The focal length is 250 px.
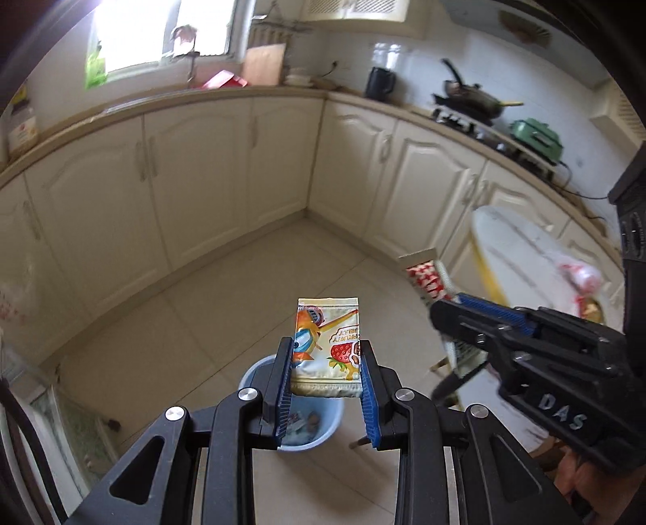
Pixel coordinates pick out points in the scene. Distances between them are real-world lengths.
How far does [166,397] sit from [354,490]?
734 mm

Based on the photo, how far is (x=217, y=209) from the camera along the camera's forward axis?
103.6 cm

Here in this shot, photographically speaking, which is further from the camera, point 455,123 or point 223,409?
point 455,123

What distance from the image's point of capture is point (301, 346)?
0.12m

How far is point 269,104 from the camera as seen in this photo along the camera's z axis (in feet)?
2.83

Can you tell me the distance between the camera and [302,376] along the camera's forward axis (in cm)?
11.0

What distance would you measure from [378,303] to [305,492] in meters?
0.88

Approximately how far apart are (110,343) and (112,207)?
0.59 m

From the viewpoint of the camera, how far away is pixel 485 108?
0.76 metres

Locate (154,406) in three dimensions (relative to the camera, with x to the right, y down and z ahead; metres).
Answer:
(-0.619, 0.445, 0.696)

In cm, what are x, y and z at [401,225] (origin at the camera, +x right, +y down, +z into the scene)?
(37.7, -28.7, 119.2)

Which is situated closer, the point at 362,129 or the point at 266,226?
the point at 362,129

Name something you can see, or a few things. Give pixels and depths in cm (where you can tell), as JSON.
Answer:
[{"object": "pink plastic bag", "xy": [577, 275]}, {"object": "light blue bin", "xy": [300, 424]}, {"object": "tiled floor", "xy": [226, 307], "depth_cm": 104.7}, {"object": "yellow fruit jelly wrapper", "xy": [328, 343], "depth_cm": 12.1}]

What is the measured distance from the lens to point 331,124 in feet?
3.70

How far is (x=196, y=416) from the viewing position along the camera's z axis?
7.1 cm

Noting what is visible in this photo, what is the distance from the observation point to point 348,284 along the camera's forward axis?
1.25 meters

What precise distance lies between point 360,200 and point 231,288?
0.78m

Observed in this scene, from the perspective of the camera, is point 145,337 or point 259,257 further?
point 259,257
